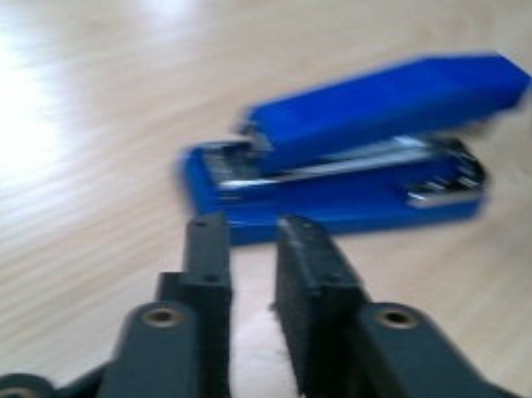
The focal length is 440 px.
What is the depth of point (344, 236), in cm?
17.6
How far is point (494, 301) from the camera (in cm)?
16.5
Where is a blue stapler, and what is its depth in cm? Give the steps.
Pixel: (340, 159)
Edges: (351, 77), (371, 228)
Size in pixels = √((371 - 351)² + (228 - 77)²) = 152 px
True size ≈ 5.8 cm
Depth = focal length × true size / size in pixels = 440 × 5.8 / 152 = 16.8 cm
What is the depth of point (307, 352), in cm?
6.7
